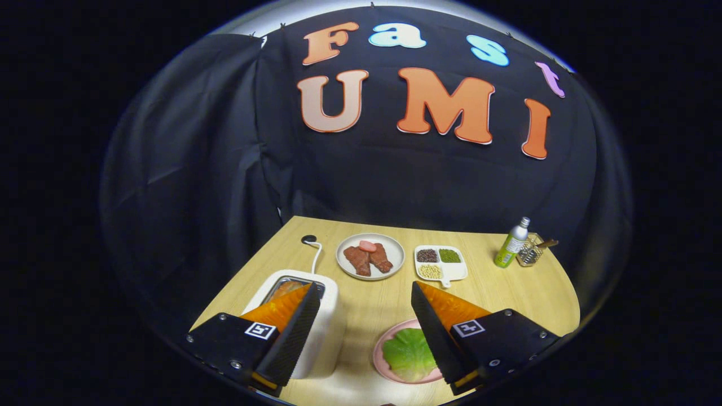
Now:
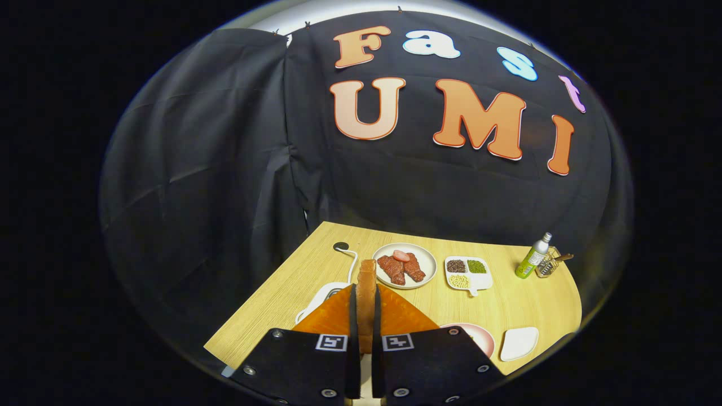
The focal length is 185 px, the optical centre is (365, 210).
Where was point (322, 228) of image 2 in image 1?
[292, 222]
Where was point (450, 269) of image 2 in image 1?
[420, 259]
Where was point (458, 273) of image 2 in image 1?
[429, 263]
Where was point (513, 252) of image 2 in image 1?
[491, 240]
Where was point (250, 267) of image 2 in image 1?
[227, 263]
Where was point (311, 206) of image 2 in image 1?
[283, 202]
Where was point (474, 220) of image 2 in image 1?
[446, 208]
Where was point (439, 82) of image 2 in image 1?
[401, 71]
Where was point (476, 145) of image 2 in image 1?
[442, 131]
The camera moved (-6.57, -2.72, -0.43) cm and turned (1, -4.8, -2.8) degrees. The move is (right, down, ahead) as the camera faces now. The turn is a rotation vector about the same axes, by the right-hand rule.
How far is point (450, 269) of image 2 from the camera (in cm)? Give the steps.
Same point in image 1: (420, 259)
Lens distortion: too large to triangulate
Depth by eye ≈ 49.9 cm
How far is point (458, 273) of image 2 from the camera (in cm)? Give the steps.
Same point in image 1: (429, 263)
Lens distortion: too large to triangulate
Depth by eye ≈ 47.6 cm
